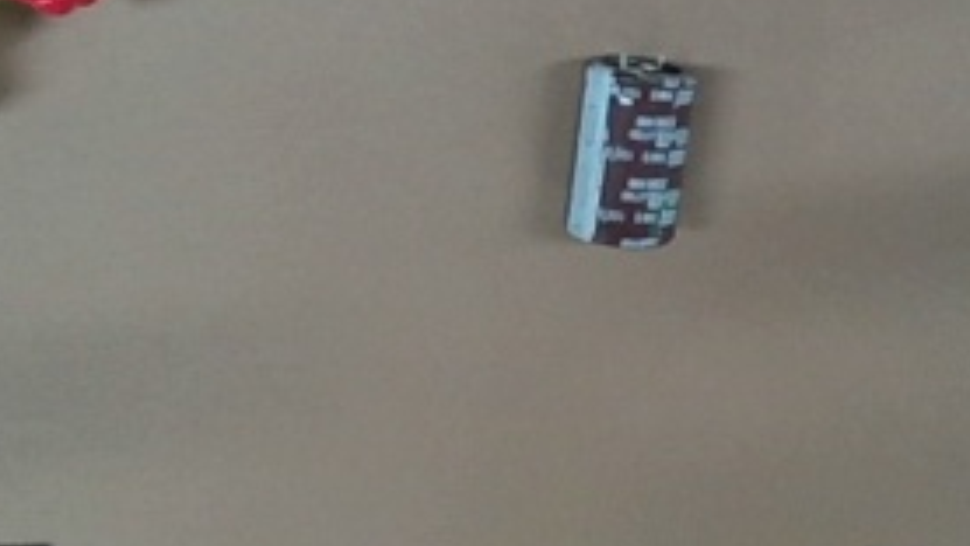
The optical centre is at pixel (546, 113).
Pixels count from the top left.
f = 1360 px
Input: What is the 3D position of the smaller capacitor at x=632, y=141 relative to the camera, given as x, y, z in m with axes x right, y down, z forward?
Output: [0.022, 0.007, 0.348]
